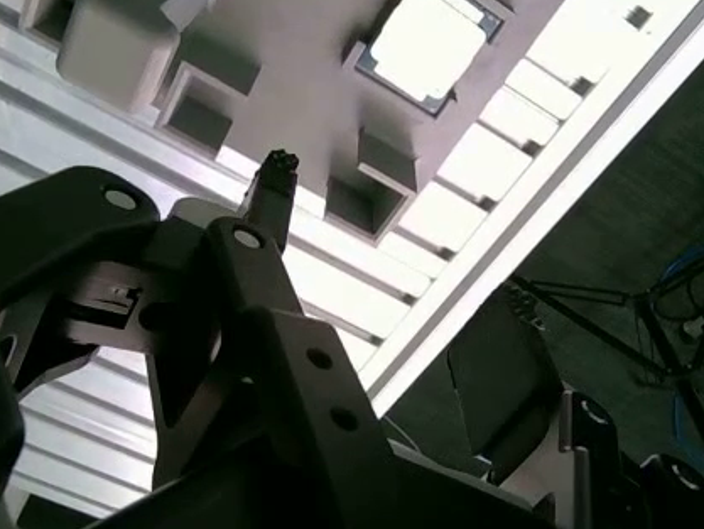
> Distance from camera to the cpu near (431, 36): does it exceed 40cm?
No.
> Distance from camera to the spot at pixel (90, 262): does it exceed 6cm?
Yes.
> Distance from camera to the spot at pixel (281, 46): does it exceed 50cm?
No.
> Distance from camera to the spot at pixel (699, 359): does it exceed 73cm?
Yes.
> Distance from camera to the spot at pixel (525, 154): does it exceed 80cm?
No.
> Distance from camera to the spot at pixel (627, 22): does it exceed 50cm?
No.
